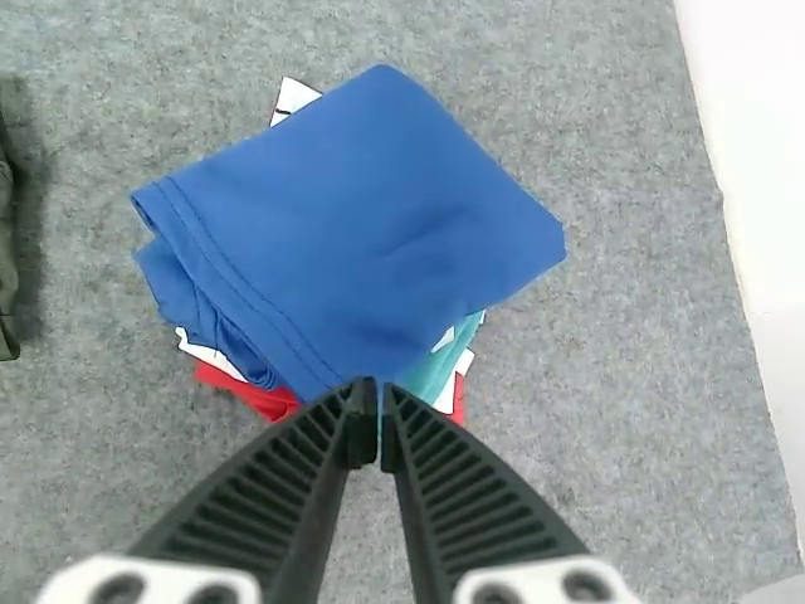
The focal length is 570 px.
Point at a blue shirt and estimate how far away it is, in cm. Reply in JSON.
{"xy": [354, 239], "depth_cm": 26.8}
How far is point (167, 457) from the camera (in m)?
0.29
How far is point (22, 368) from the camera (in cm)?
27.8
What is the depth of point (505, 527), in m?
0.09
